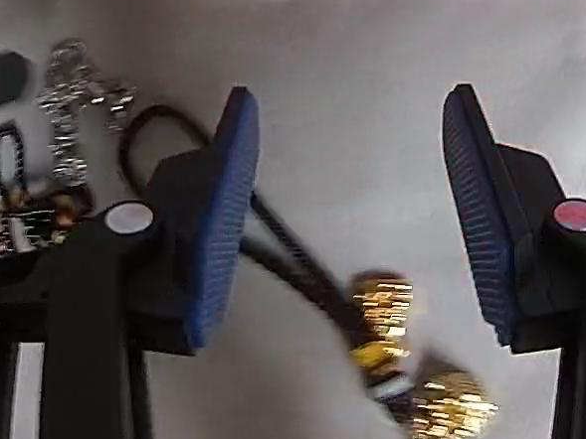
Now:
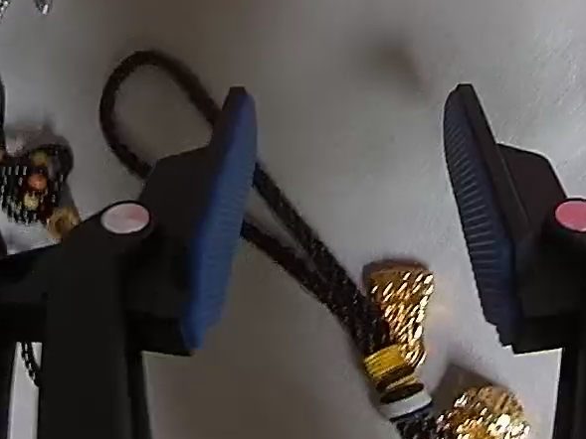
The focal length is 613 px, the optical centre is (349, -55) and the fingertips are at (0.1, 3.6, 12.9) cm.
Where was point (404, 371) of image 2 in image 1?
[387, 361]
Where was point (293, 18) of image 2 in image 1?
[281, 73]
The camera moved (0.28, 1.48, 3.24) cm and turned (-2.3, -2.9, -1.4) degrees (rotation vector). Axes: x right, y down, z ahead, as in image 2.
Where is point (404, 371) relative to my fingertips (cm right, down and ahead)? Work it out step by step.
Match in image 1: (387, 361)
Lens distortion: too large to triangulate
Depth ≈ 11.2 cm
Right of the camera ≈ 1.2 cm
Down from the camera ≈ 9.5 cm
From the fingertips = (right, down, depth) - fingertips = (1.2, 9.5, 11.2) - (0.1, 3.6, 12.9) = (1.1, 5.9, -1.7) cm
Between the fingers? no
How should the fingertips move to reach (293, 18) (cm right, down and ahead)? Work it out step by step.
Match in image 1: (281, 73)
Lens distortion: too large to triangulate
Depth ≈ 17.1 cm
Right of the camera = (x - centre x) × depth / focal length = (293 - 349) × 17.1 / 613 = -1.6 cm
Down from the camera = (y - centre y) × depth / focal length = (18 - (-55)) × 17.1 / 613 = 2.0 cm
From the fingertips = (right, down, depth) - fingertips = (-1.6, 2.0, 17.1) - (0.1, 3.6, 12.9) = (-1.7, -1.6, 4.2) cm
Between the fingers? no
